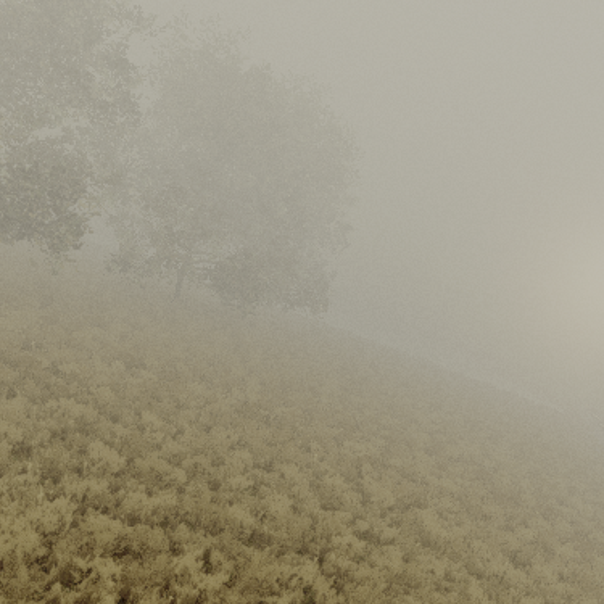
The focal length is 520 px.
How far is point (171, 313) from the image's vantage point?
29.4 m

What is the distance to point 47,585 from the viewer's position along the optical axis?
6699 mm

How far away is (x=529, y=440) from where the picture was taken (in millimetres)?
27580

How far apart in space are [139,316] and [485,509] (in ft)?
59.0

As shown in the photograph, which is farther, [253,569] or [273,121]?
[273,121]

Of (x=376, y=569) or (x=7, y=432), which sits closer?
(x=376, y=569)

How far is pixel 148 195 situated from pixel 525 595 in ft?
95.5

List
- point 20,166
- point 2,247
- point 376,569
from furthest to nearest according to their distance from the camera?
point 2,247
point 20,166
point 376,569

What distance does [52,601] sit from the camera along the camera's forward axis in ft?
20.8

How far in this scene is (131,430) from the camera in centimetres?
1225

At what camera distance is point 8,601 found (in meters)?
6.10

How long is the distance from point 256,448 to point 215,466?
1.72m

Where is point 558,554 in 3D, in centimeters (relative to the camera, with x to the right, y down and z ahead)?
(646, 638, 1169)

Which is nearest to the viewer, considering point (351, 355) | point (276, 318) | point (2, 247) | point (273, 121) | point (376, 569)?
point (376, 569)

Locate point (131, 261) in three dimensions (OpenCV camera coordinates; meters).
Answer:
(-9.12, -1.95, 29.85)

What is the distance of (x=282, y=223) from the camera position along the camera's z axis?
34.0m

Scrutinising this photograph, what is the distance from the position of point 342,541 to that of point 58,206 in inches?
707

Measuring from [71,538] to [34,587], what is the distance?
880 mm

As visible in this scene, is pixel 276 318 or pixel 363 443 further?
pixel 276 318

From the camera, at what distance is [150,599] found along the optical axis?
6355 millimetres

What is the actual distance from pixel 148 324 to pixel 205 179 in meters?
10.6
